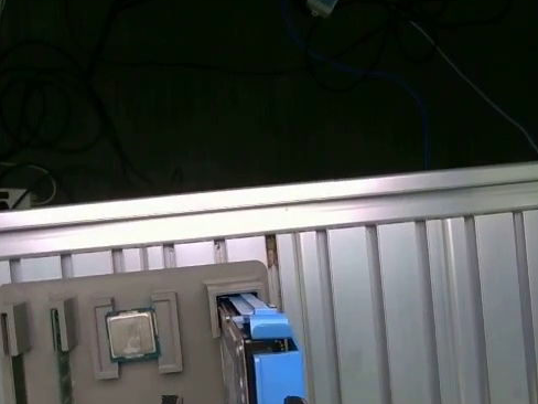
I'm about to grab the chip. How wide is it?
3.4 centimeters
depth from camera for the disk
18.4 centimeters
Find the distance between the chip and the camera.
31.7 centimeters
